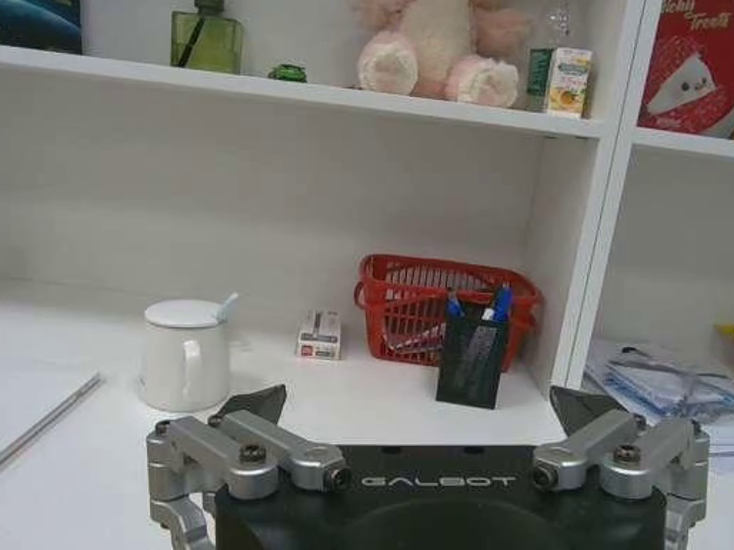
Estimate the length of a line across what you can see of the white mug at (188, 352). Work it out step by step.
Physical span ≈ 8.5 cm
Endpoints: (145, 349), (230, 355)
Span in pixels = √((230 - 145)² + (355 - 349)²) = 85 px
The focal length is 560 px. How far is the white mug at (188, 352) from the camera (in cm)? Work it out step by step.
Depth = focal length · physical span / span in pixels = 560 · 8.5 / 85 = 56.0 cm
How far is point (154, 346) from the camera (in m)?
0.559
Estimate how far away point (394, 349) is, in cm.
76.8
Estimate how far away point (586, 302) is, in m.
0.677
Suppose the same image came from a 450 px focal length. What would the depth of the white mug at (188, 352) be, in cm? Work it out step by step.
Depth = focal length · physical span / span in pixels = 450 · 8.5 / 85 = 45.0 cm
